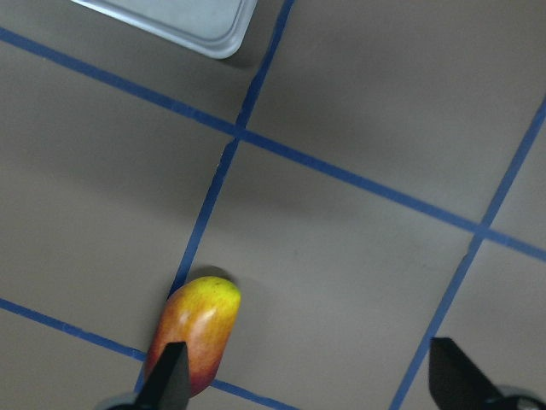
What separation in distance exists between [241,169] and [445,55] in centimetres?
18.6

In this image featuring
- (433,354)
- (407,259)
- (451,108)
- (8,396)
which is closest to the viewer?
(433,354)

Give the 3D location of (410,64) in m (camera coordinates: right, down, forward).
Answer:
(0.107, -0.113, 0.314)

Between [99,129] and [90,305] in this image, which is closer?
[99,129]

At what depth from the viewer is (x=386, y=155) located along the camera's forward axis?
32.8cm

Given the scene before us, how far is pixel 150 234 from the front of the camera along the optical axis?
345 millimetres

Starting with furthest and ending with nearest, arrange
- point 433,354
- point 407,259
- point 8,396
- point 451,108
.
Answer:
1. point 8,396
2. point 407,259
3. point 451,108
4. point 433,354

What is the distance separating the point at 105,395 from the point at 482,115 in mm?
419

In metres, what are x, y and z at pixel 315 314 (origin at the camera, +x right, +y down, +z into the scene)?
(0.036, 0.097, 0.354)

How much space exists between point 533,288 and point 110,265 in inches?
14.74

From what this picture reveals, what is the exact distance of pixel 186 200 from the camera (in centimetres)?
33.8

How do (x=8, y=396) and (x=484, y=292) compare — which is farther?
(x=8, y=396)

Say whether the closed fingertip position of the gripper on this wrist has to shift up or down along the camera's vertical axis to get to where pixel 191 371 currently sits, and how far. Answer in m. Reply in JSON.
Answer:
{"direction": "down", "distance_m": 0.082}

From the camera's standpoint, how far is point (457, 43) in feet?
1.02

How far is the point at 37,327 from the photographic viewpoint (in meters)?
0.36

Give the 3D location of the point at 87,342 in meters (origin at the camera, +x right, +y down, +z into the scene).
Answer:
(-0.173, 0.126, 0.364)

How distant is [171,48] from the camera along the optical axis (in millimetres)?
315

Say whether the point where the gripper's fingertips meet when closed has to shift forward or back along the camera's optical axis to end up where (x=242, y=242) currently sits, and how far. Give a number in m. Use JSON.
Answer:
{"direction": "forward", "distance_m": 0.183}

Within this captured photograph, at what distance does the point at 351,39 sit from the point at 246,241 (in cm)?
18.5

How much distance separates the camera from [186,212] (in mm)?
340

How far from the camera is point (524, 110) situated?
0.32m

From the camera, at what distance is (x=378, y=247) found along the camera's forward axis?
0.34 meters

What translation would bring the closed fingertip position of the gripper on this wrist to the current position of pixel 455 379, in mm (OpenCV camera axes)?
(43, -4, -37)

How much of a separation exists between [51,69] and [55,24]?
3.5cm

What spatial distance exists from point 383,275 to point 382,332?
0.177 ft

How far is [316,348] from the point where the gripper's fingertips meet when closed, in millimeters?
213
